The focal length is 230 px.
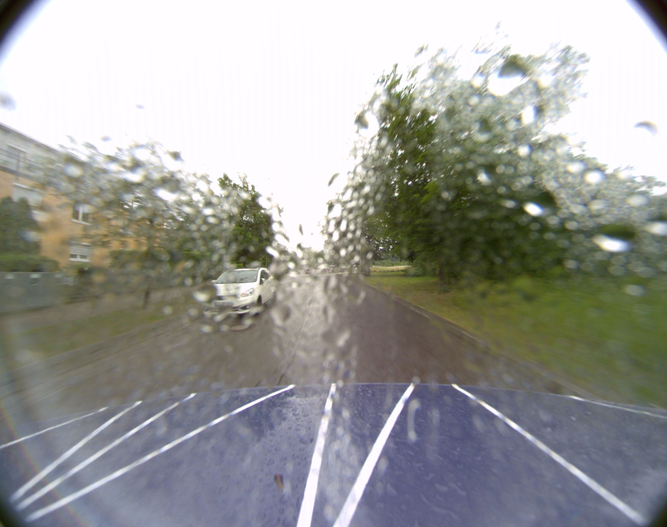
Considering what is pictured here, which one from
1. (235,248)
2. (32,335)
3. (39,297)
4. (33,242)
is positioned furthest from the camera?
(235,248)

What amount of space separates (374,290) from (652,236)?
10.5 metres

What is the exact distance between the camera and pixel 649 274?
24.7 ft

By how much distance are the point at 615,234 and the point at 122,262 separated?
25.3 meters

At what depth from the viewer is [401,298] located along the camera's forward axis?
955cm

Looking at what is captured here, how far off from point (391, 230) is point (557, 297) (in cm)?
667

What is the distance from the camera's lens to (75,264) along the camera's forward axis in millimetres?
15591

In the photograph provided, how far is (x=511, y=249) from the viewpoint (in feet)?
24.9

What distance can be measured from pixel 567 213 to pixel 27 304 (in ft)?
53.1

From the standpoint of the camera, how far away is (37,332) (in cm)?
602

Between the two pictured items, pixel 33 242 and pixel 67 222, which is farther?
pixel 67 222

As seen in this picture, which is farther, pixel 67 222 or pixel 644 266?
pixel 67 222

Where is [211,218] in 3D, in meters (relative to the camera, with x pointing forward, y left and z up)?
(7.16, 3.76, 1.46)

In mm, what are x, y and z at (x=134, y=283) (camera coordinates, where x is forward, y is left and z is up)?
(12433, 10633, -951)

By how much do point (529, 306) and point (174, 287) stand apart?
1831cm

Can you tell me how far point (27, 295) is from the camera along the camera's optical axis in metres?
7.83

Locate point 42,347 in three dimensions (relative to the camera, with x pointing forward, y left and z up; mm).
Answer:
(4479, 5593, -1544)

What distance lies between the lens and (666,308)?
5.10 m

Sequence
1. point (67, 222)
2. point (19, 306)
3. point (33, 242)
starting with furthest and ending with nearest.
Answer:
point (67, 222), point (33, 242), point (19, 306)

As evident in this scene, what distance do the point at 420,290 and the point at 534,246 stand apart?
16.1 feet

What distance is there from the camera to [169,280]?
1506cm

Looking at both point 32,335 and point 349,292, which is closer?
point 32,335

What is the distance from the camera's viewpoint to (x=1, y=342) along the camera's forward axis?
5267mm
